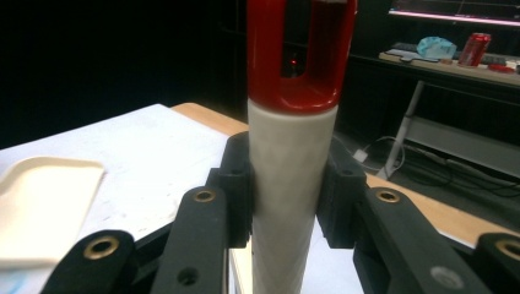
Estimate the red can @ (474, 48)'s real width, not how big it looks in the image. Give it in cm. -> 6.9
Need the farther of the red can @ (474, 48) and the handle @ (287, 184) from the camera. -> red can
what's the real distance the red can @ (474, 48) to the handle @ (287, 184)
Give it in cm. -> 121.8
